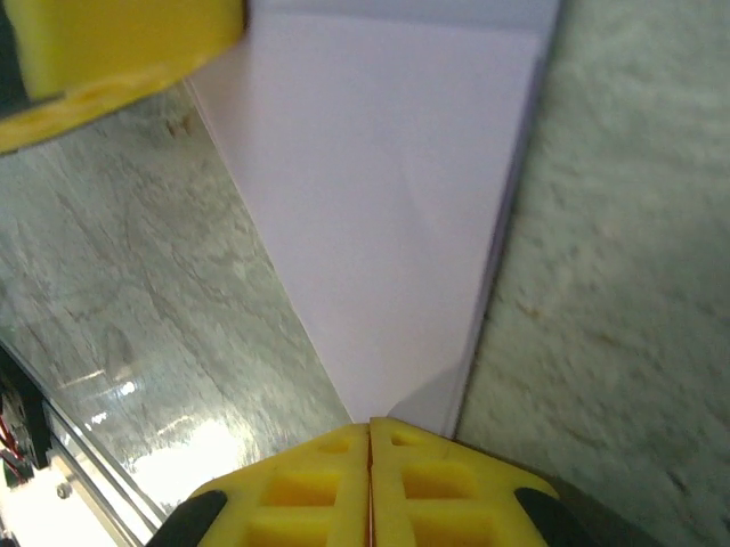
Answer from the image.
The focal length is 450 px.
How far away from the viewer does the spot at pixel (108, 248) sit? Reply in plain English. The distance from the camera to the spot at pixel (108, 248) is 16.0 cm.
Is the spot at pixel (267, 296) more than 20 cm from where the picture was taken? no
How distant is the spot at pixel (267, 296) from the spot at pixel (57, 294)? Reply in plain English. Taking depth into account, the spot at pixel (57, 294) and the spot at pixel (267, 296) are 16.5 cm apart.
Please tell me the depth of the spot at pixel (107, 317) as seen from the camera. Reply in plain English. The estimated depth of the spot at pixel (107, 317) from the camera is 17.9 cm.
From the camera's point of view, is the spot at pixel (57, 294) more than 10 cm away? yes
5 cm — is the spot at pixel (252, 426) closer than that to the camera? no
